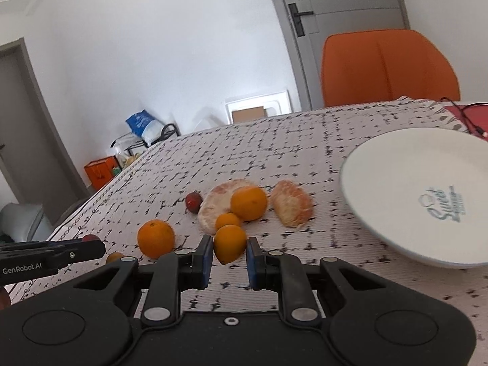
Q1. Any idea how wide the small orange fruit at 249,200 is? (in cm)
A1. Just about 3.7 cm.

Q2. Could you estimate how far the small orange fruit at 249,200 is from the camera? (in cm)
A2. The depth is 24.7 cm.

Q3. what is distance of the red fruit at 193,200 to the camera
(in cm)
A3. Close to 29.6 cm.

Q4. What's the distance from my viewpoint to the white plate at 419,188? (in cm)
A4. Looks like 20.4 cm.

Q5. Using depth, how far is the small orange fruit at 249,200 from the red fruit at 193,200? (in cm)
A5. Somewhere around 8.0 cm.

